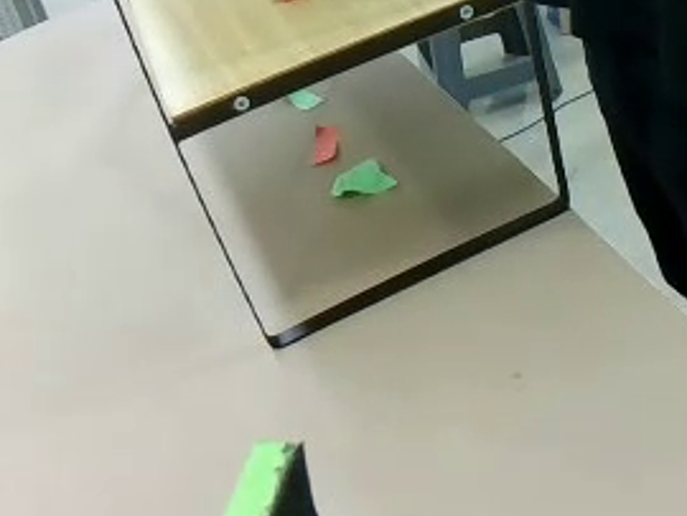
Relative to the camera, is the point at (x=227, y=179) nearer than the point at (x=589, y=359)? nope
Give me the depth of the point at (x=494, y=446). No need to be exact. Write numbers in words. four hundred forty-six millimetres
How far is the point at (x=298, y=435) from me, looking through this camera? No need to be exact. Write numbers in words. four hundred eighty-nine millimetres
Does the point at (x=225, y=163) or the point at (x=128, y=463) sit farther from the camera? the point at (x=225, y=163)
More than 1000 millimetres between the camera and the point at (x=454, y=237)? nope
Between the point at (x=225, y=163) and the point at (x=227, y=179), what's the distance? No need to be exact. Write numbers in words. twenty-three millimetres
